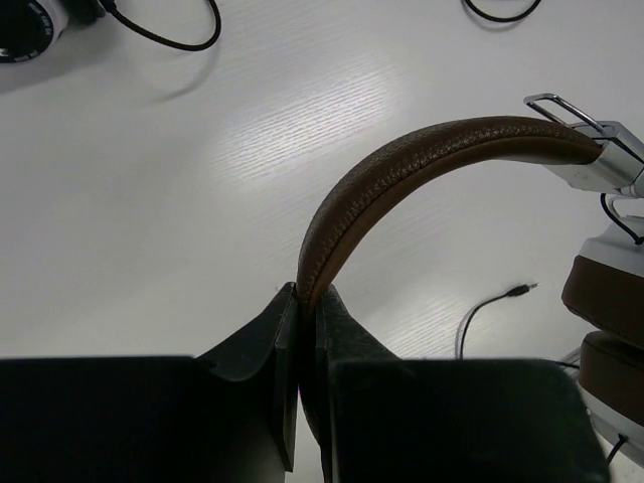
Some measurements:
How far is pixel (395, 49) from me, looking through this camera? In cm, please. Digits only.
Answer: 36.5
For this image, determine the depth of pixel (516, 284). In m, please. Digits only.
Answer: 0.378
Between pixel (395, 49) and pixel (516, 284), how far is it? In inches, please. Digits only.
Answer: 9.9
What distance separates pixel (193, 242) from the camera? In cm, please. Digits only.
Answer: 32.5
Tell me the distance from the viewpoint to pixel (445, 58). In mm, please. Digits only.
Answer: 374
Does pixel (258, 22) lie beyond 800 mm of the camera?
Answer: No
